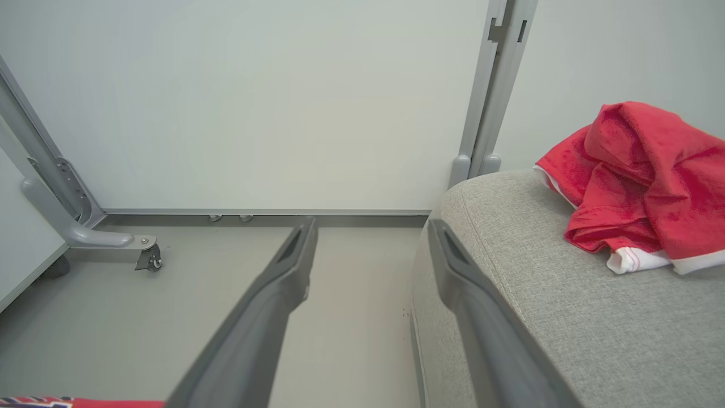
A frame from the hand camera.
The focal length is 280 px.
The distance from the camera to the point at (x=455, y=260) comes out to 85 millimeters.
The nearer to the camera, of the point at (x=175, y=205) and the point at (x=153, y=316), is the point at (x=153, y=316).
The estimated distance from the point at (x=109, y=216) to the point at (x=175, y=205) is 330 millimeters.
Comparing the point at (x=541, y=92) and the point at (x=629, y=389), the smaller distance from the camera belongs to the point at (x=629, y=389).
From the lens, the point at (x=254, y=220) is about 871 millimeters away.
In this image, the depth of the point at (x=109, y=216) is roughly 883 millimeters.
